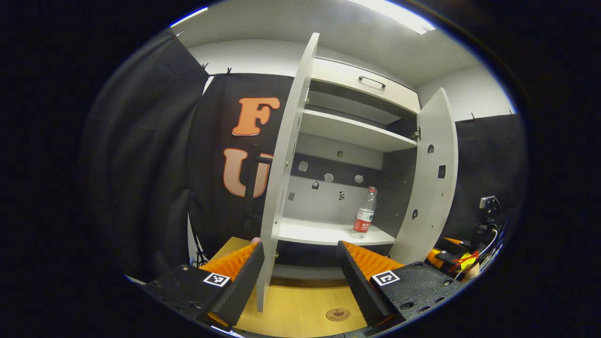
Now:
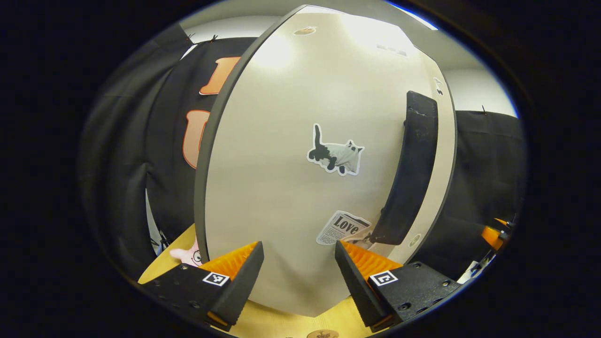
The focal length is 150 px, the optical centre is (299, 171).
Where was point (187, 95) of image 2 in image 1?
[219, 132]
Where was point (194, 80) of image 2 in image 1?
[223, 118]
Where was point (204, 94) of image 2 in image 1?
[238, 135]
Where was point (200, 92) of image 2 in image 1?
[232, 132]
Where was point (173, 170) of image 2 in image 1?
[214, 195]
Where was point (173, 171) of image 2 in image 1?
[214, 195]
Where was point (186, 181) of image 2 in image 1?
[226, 203]
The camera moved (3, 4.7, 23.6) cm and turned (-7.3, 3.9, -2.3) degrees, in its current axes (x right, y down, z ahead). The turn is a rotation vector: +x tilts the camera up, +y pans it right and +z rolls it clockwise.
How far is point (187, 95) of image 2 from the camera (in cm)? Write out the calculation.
In image 1: (219, 132)
Lens distortion: too large to triangulate
Depth by eye ≈ 48.9 cm
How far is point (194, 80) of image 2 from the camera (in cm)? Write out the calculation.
In image 1: (223, 118)
Lens distortion: too large to triangulate
Depth by eye ≈ 48.5 cm
